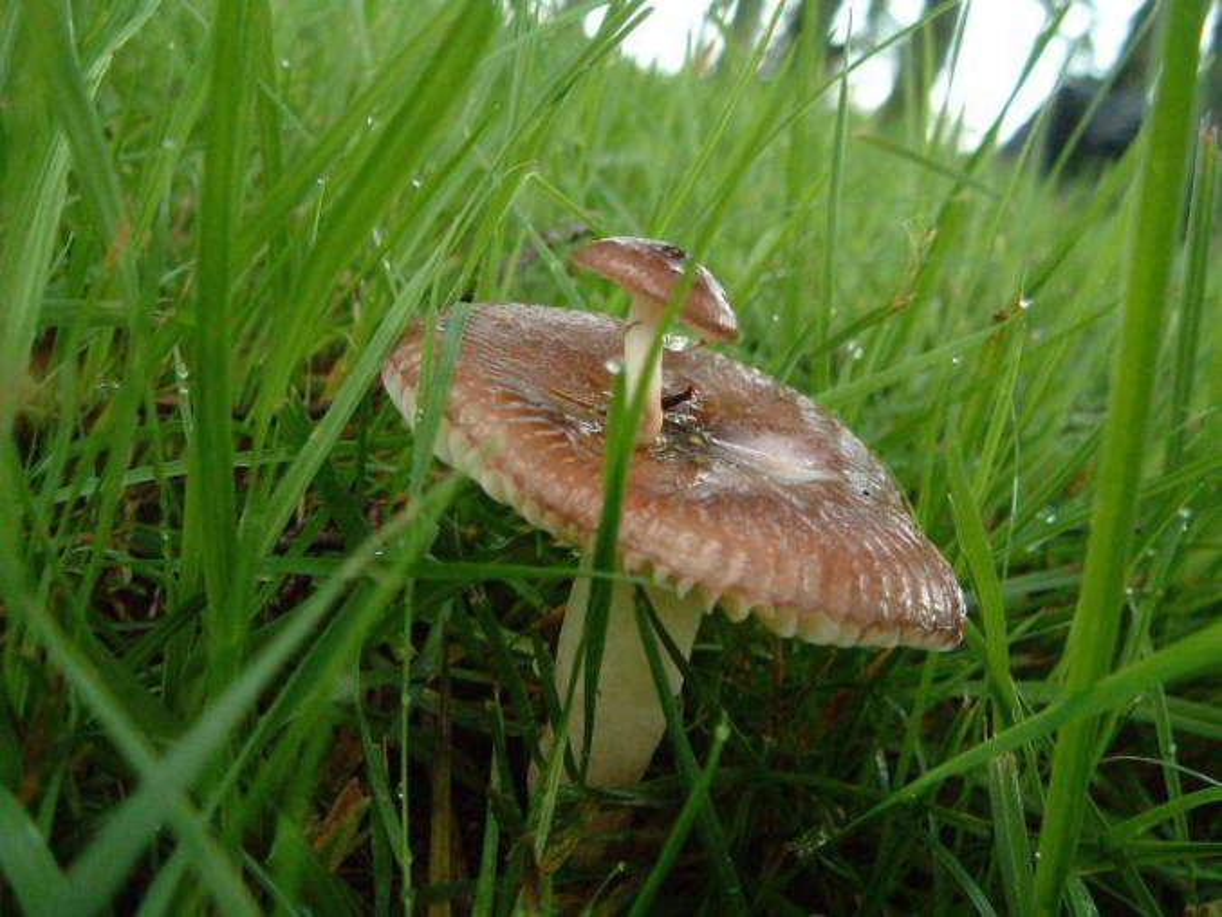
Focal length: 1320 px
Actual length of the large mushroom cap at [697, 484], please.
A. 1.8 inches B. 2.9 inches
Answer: B. 2.9 inches
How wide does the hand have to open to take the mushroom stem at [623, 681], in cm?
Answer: 1.7 centimeters.
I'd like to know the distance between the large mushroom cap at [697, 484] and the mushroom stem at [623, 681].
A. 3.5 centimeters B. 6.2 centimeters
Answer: A. 3.5 centimeters
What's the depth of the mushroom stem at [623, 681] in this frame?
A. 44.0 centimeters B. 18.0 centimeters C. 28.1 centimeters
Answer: B. 18.0 centimeters
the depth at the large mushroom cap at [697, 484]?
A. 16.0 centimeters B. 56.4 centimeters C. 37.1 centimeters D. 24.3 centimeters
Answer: A. 16.0 centimeters
